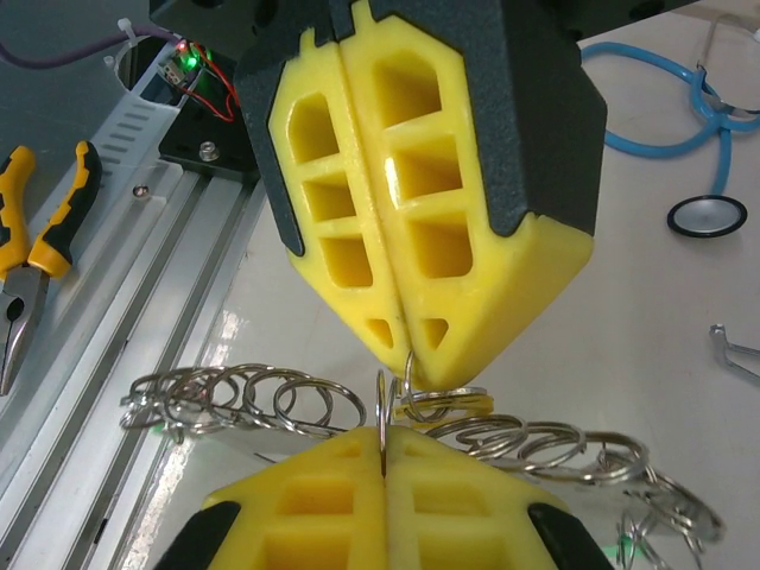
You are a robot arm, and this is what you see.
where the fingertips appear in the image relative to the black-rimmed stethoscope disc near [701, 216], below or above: below
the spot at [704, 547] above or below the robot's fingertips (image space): below
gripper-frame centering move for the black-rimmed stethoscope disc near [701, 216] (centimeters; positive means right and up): (22.6, -3.2)
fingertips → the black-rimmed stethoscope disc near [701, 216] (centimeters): 33.7
